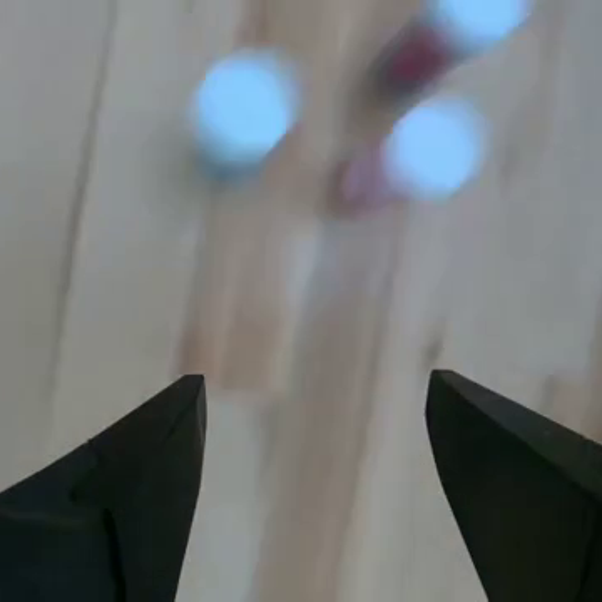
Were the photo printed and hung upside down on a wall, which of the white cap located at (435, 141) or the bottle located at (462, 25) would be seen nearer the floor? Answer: The bottle
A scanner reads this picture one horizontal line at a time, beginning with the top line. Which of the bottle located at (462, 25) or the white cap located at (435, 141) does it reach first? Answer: The bottle
